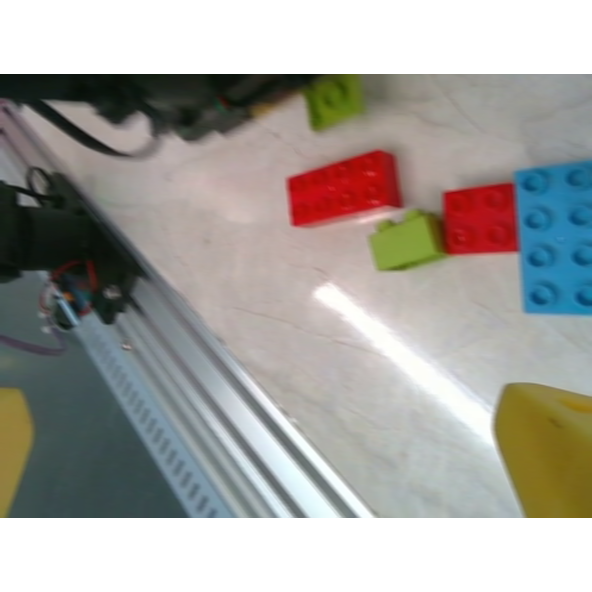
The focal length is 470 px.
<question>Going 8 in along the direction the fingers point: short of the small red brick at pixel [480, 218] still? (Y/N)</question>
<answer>N.</answer>
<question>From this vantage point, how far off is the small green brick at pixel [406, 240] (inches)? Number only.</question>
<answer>8.9</answer>
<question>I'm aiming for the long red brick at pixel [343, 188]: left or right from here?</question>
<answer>right</answer>
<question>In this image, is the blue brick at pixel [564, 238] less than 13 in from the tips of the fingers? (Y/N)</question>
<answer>Y.</answer>
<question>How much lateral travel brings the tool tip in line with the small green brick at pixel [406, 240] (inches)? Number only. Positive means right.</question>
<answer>+2.8</answer>
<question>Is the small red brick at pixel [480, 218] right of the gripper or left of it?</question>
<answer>right</answer>
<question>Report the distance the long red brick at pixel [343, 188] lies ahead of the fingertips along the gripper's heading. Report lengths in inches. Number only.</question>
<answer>7.2</answer>
